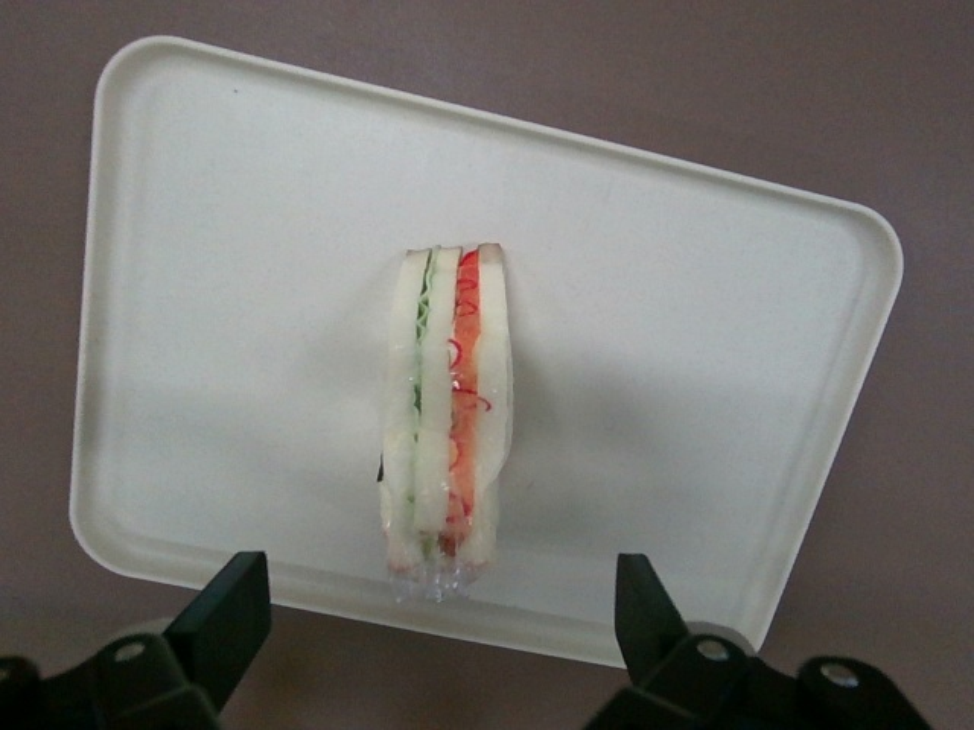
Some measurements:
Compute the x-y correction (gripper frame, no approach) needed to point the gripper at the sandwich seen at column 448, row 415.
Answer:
left: 0.004 meters; up: 0.025 meters
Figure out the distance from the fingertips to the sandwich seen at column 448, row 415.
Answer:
roughly 0.073 meters
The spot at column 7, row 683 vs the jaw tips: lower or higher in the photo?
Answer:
lower
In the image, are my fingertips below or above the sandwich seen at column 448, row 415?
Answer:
below
